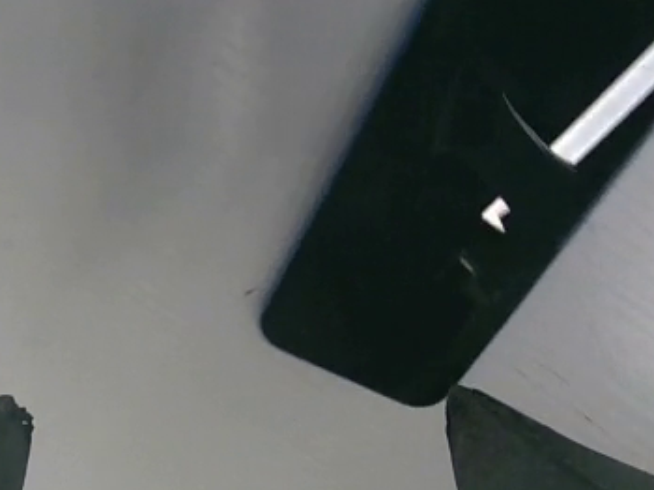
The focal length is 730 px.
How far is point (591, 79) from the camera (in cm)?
18.5
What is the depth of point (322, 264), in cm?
22.7
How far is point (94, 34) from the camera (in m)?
0.205
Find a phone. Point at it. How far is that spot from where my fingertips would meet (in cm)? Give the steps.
Where the fingertips would meet: at (236, 403), depth: about 14.9 cm
Phone: at (550, 45), depth: about 18.2 cm
Forward = object depth - fingertip depth = 18.2 - 14.9 = 3.3 cm
Right of the fingertips: about 7.8 cm
Down from the fingertips: about -8.6 cm
Total distance = sqrt(forward^2 + right^2 + down^2) = sqrt(3.3^2 + 7.8^2 + (-8.6)^2) = 12.1 cm
